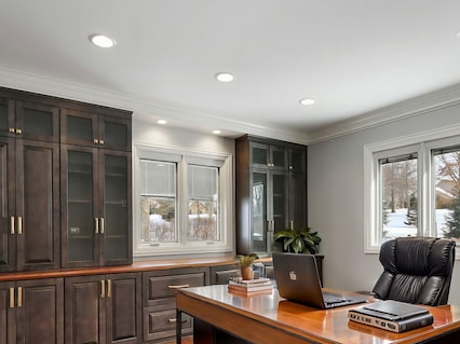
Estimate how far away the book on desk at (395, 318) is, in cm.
152.7
